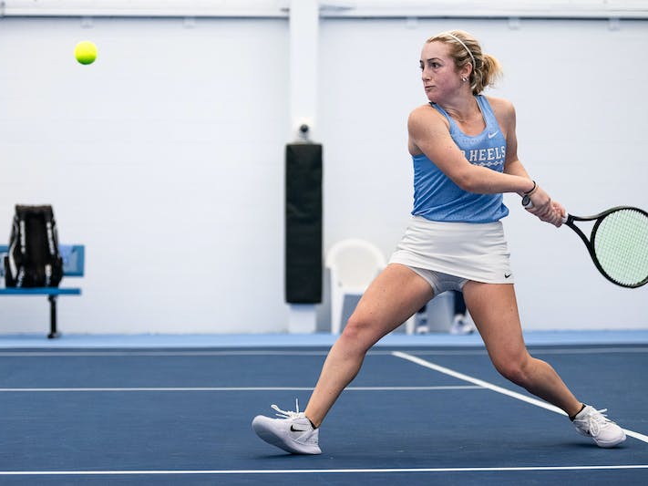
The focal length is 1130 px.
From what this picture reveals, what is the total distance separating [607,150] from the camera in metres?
13.1

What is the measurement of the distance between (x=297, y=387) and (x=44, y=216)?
17.0ft

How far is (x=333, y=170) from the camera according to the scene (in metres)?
12.8

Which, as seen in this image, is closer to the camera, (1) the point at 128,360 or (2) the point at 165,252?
(1) the point at 128,360

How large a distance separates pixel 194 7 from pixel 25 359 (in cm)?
502

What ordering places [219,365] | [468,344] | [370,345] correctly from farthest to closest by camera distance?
[468,344] → [219,365] → [370,345]

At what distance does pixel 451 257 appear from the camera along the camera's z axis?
424 cm

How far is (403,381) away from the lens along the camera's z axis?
738 cm

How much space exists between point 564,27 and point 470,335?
147 inches

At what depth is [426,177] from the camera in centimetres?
431

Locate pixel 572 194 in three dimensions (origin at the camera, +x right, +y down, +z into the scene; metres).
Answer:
(2.85, -0.55, 12.97)

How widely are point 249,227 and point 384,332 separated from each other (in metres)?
8.57

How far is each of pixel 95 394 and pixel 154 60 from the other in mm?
6736

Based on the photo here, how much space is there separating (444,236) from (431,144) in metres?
0.36

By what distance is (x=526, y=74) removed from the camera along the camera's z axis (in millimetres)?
12976

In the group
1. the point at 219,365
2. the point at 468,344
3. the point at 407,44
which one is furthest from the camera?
the point at 407,44

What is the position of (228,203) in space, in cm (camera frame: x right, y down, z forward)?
(-107, -44, 1272)

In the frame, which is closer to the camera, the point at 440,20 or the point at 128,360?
the point at 128,360

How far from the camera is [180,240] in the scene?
41.7 feet

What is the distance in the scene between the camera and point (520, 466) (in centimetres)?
408

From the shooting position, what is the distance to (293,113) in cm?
1238

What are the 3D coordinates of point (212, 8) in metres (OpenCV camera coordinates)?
(-1.24, -2.62, 12.67)

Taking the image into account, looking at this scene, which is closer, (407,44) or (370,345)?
(370,345)
